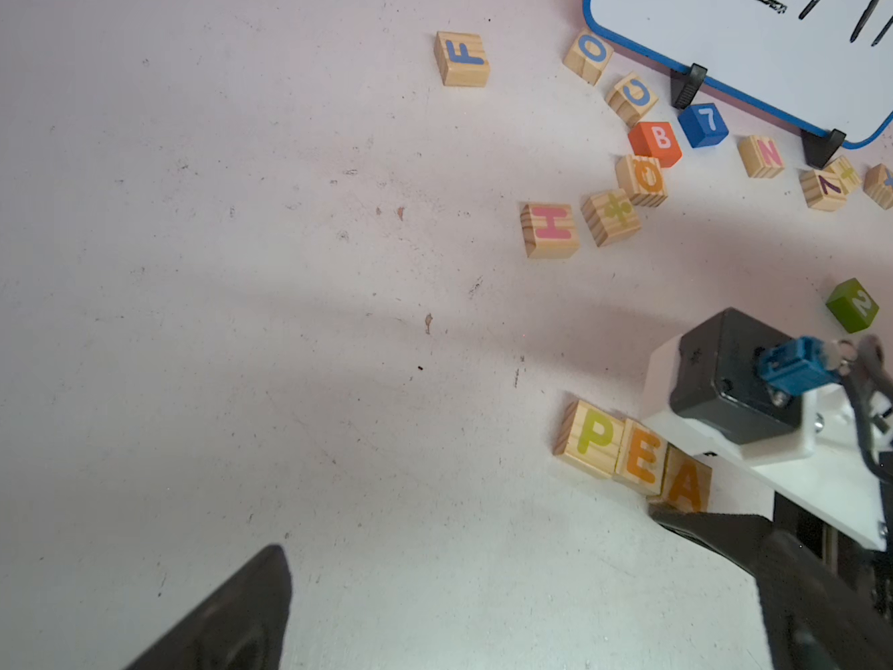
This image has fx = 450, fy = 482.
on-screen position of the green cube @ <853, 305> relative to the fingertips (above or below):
Above
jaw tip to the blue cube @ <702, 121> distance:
0.361 meters
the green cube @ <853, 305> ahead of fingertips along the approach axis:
0.251 meters
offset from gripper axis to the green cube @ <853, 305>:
Right 0.270 meters and down 0.061 meters
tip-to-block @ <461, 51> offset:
Left 0.028 meters, up 0.100 meters and forward 0.270 meters
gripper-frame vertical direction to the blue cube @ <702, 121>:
Up
